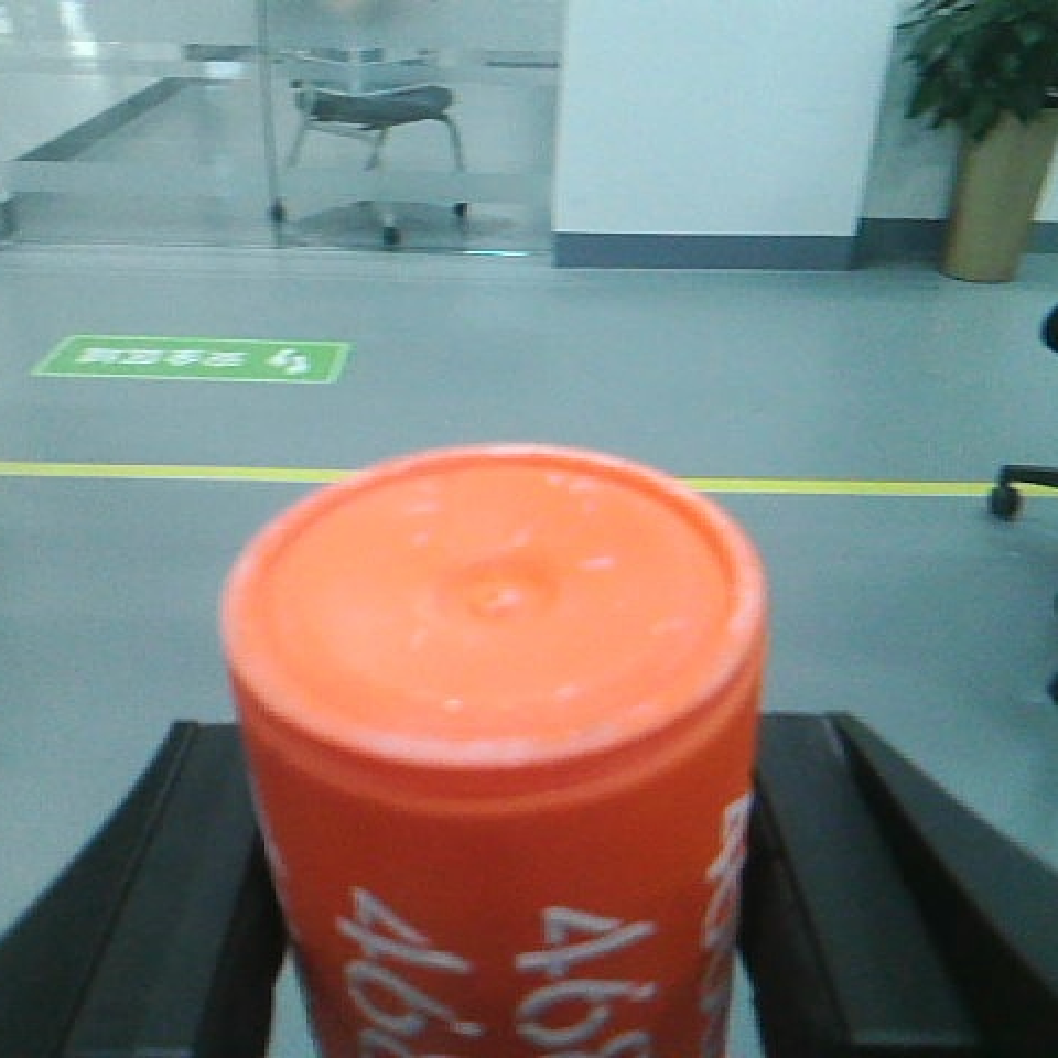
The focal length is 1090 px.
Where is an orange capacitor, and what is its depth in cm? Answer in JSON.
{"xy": [494, 649], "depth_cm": 8.4}
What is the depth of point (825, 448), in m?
2.47
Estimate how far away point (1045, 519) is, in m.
2.21
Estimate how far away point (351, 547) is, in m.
0.10
